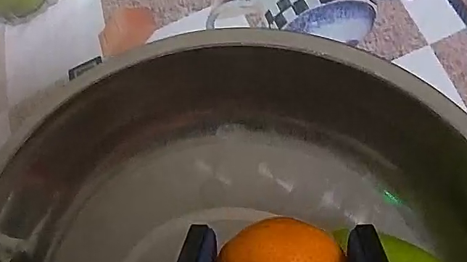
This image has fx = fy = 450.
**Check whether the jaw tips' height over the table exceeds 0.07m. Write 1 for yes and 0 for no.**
0

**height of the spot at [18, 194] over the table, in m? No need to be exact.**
Its height is 0.02m.

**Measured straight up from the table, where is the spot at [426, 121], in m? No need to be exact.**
It's 0.03m up.

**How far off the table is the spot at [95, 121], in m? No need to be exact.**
Its height is 0.02m.

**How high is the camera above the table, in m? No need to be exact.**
The camera is at 0.17m.

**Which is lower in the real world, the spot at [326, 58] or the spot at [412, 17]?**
It's the spot at [412, 17].

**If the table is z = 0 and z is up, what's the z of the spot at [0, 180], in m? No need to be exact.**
Its height is 0.03m.

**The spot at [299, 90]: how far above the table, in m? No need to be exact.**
It's 0.02m up.

